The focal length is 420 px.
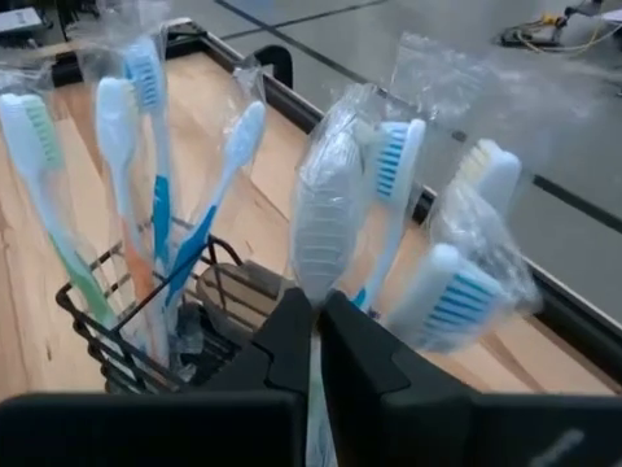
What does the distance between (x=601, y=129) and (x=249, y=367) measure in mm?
2676

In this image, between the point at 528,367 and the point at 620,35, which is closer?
the point at 528,367

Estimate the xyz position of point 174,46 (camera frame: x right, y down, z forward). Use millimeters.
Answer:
(-215, -293, 638)

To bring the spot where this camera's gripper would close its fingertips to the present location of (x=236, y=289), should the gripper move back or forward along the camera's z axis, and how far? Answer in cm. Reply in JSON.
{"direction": "forward", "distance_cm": 11.0}

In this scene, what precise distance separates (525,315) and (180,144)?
1.223ft

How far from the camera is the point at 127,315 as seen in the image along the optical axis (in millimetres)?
180

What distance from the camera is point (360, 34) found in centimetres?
315.9

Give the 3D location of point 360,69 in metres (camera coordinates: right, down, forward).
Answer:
(0.312, -1.049, 2.720)

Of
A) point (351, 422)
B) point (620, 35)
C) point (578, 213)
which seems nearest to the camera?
point (351, 422)

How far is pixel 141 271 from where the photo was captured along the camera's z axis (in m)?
0.192

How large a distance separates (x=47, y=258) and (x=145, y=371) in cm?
19.9

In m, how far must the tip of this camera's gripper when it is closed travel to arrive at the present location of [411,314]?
0.026

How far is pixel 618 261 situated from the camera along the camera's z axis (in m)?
1.579

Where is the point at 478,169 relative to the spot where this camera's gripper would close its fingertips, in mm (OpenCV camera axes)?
(45, -36, 10)

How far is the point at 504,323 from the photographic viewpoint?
1.003 feet

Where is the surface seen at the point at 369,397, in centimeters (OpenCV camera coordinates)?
(0.8, 2.4, 6.2)

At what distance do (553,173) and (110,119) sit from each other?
2163mm

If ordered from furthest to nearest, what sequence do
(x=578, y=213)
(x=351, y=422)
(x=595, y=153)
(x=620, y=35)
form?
(x=620, y=35) > (x=595, y=153) > (x=578, y=213) > (x=351, y=422)

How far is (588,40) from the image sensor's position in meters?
3.046

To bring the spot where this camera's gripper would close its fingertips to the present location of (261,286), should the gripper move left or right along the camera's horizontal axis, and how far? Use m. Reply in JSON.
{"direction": "left", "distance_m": 0.026}

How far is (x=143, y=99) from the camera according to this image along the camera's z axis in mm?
169

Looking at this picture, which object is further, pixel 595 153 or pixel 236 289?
pixel 595 153

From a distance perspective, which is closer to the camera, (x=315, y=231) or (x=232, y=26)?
(x=315, y=231)

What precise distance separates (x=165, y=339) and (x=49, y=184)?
99 mm

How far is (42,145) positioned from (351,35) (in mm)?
3339

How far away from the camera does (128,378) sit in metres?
0.212

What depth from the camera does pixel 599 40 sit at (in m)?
3.020
